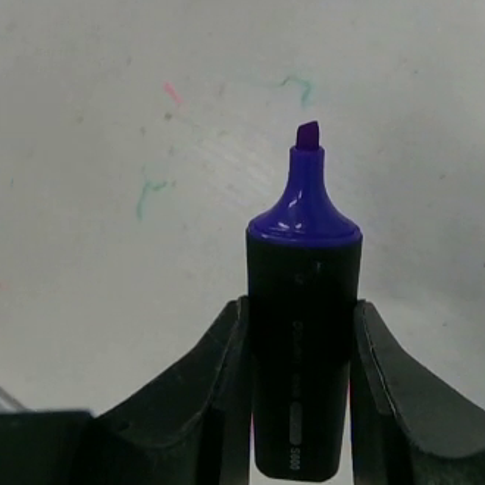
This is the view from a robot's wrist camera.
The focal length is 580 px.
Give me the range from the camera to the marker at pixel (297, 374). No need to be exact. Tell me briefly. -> Estimated at 14 centimetres.
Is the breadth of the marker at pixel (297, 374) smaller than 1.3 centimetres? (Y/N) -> N
